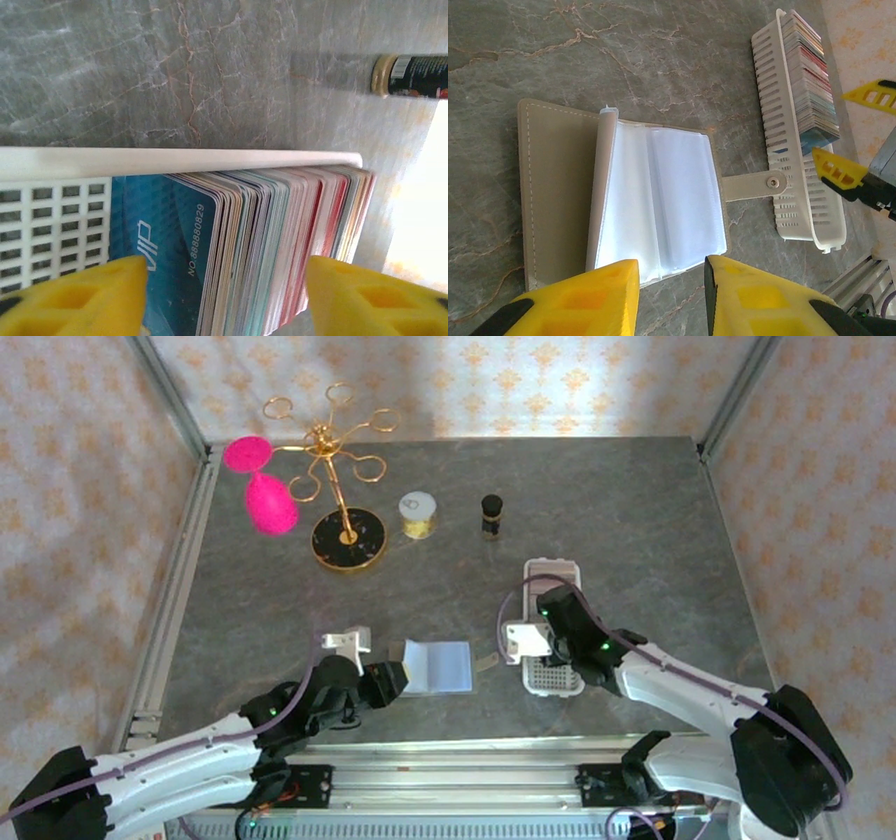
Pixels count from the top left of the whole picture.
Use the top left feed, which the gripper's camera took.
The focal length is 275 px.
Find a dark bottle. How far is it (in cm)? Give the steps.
Pixel: (413, 75)
Endpoints: (409, 96), (409, 55)
Apparent size = 96 - 55 = 41 px
Physical size ≈ 3.5 cm
Distance = focal length · physical size / apparent size = 275 · 3.5 / 41 = 23.5 cm
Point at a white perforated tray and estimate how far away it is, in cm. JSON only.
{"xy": [56, 210], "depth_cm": 10.4}
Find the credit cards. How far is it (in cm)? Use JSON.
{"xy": [280, 231], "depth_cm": 11.4}
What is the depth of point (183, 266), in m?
0.096
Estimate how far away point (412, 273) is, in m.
0.510
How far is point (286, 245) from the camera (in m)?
0.121
